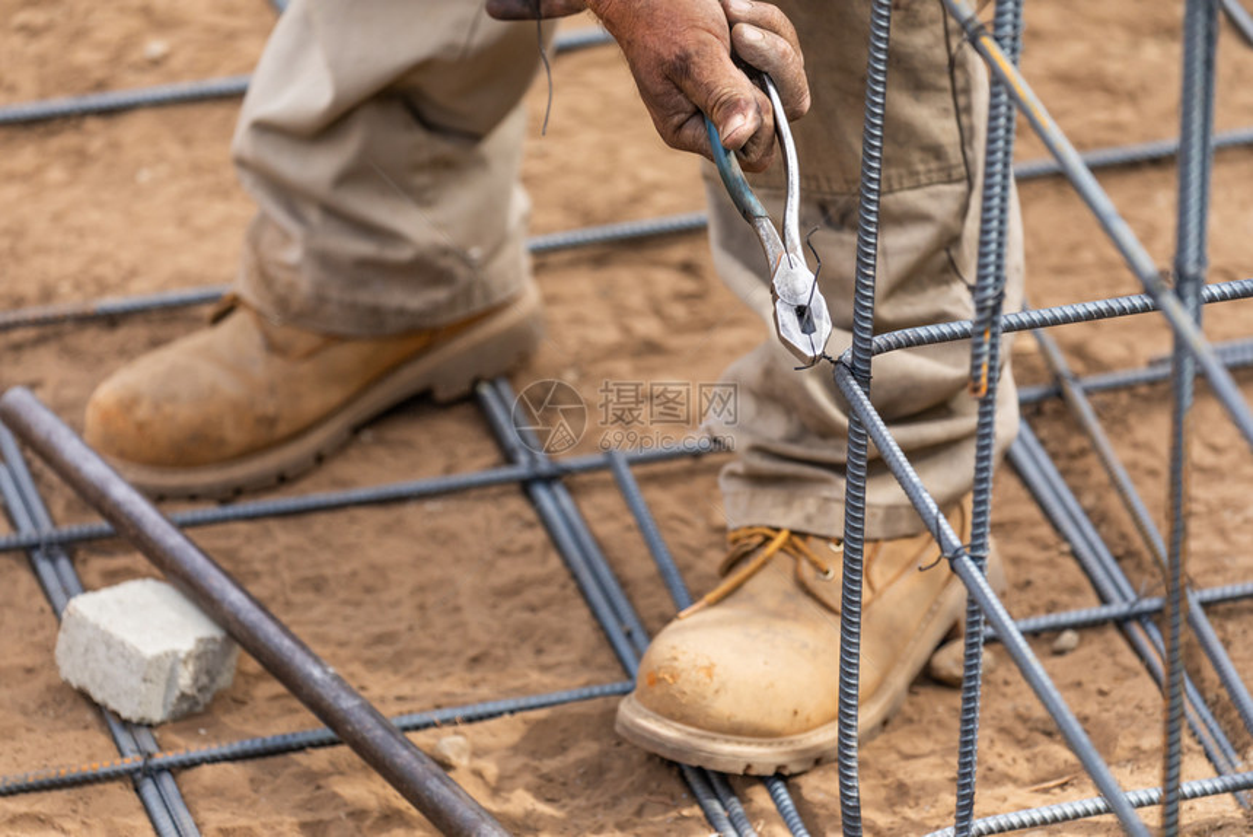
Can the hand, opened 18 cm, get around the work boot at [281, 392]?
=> Yes.
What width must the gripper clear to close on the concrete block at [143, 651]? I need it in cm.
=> 10 cm.
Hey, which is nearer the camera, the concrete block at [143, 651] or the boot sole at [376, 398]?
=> The concrete block.
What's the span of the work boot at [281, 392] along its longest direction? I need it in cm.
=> 31 cm.
